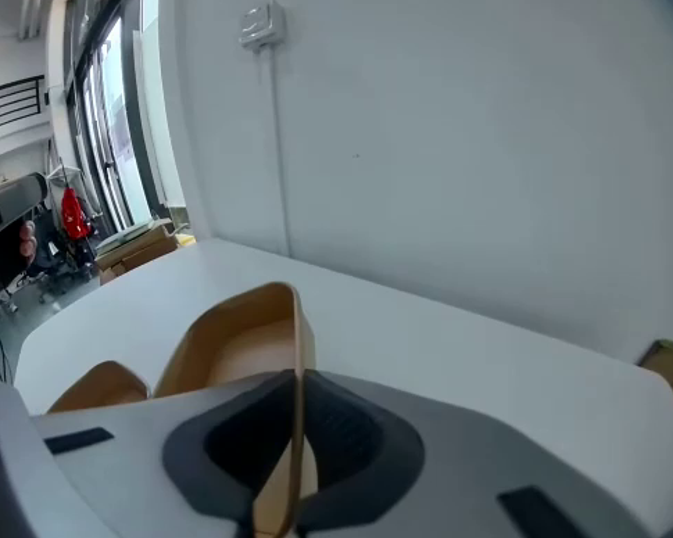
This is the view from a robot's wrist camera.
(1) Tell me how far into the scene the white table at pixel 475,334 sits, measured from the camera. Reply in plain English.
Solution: I'd say 285 millimetres.
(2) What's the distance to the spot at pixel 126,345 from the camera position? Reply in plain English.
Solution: I'd say 224 millimetres.
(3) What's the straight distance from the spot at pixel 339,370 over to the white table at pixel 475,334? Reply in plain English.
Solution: 209 millimetres or so.
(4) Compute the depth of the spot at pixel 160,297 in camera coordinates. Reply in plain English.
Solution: Somewhere near 335 millimetres.
